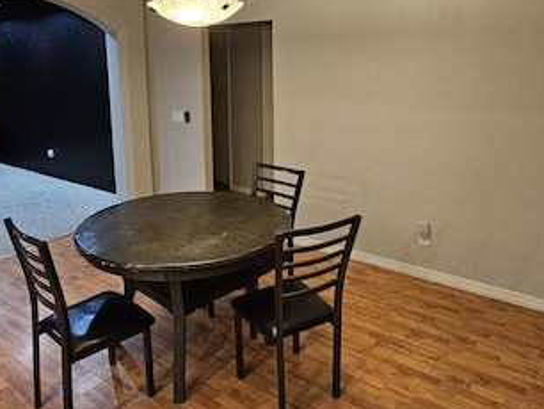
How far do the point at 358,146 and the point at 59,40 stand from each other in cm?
484

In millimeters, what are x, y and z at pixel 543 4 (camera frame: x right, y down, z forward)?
(1603, -1197, 2576)

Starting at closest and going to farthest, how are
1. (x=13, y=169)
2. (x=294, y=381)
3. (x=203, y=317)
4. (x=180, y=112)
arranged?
(x=294, y=381) < (x=203, y=317) < (x=180, y=112) < (x=13, y=169)

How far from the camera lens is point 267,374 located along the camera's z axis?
8.49 feet

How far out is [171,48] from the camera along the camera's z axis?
4.60 meters

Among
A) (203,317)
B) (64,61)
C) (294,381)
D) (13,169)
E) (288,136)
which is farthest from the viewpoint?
(13,169)

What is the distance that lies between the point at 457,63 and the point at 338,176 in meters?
1.28

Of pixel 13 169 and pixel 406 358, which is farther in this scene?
pixel 13 169

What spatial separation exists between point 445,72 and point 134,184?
137 inches

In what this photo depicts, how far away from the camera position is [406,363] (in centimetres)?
264

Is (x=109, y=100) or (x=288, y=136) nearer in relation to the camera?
(x=288, y=136)

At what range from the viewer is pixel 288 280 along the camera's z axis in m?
2.32

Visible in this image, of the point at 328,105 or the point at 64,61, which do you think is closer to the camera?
the point at 328,105

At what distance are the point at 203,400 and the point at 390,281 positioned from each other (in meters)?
1.70

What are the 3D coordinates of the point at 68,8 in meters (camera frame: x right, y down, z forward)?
(-1.96, -1.91, 4.14)

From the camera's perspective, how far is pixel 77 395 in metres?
2.45

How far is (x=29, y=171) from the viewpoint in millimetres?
7263

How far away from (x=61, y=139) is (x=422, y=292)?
5446 millimetres

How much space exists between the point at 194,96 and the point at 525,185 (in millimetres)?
3079

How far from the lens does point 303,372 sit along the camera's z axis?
259 cm

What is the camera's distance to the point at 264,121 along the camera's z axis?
5.15 m

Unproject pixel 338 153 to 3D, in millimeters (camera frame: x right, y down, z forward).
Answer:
(537, -442, 3699)

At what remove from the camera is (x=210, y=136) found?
187 inches
